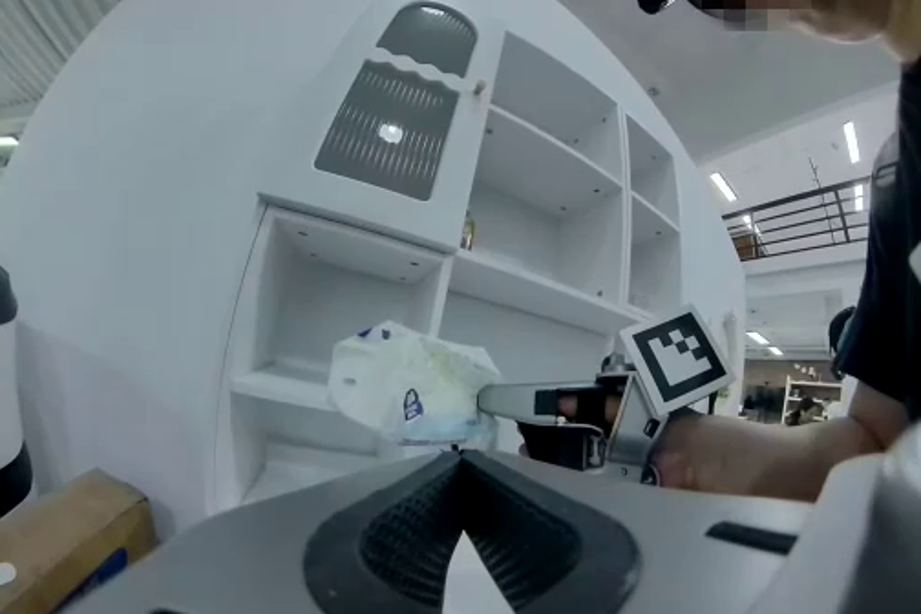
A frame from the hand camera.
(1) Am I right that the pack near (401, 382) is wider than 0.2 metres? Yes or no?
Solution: no
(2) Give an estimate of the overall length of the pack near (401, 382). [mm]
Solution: Approximately 128 millimetres.
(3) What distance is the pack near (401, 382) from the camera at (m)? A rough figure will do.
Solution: Approximately 0.20 metres.
